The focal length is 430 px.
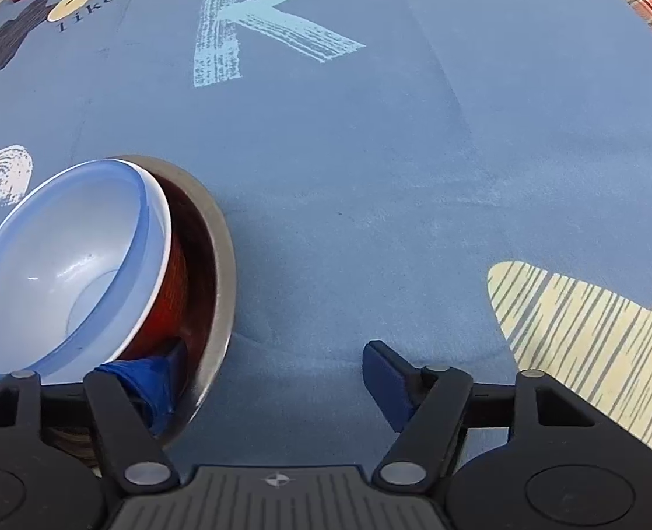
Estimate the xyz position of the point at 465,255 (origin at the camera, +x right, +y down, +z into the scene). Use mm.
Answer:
(61, -4, 185)

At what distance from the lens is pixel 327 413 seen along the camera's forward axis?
165 millimetres

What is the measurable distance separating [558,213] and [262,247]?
0.470 ft

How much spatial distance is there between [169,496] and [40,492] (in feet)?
0.062

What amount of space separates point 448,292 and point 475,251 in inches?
0.93

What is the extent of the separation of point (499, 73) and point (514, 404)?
0.219m

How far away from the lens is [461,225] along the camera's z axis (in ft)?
0.630

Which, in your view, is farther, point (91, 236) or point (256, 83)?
point (256, 83)

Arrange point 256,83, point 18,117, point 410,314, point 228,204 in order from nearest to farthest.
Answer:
point 410,314 < point 228,204 < point 256,83 < point 18,117

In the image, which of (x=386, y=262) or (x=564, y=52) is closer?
(x=386, y=262)

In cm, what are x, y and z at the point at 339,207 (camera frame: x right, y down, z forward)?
(0.7, -2.7, 20.6)

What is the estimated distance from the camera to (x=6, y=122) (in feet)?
1.018

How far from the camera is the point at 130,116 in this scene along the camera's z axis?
0.877 ft

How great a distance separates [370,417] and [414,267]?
6.6cm

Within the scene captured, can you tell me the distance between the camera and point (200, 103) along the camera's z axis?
259 mm

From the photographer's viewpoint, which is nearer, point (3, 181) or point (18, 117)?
point (3, 181)

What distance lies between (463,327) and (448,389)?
0.090 meters

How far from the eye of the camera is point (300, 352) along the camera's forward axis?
17.8 cm

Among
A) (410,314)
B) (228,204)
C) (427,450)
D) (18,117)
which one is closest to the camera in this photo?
(427,450)

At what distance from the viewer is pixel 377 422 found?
0.160 metres

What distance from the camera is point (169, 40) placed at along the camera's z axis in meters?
0.306

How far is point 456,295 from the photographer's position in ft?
0.584

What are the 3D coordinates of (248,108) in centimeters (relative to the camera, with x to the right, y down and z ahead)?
(-4.5, -9.4, 24.8)
